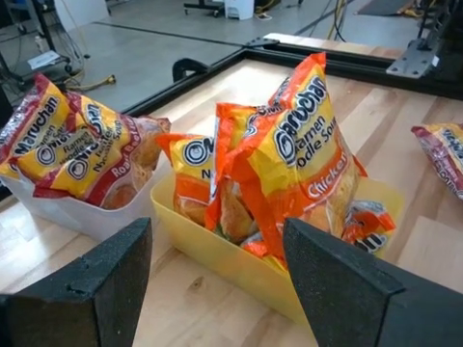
Placing a thin print of this photo face up on a lightbox and looking down, which side would the orange noodle packet at pixel (42,120) appear on: right or left? Answer: left
As a diptych made by cutting this image in two, which panel shows the orange noodle packet at pixel (42,120), left or right? Answer: left
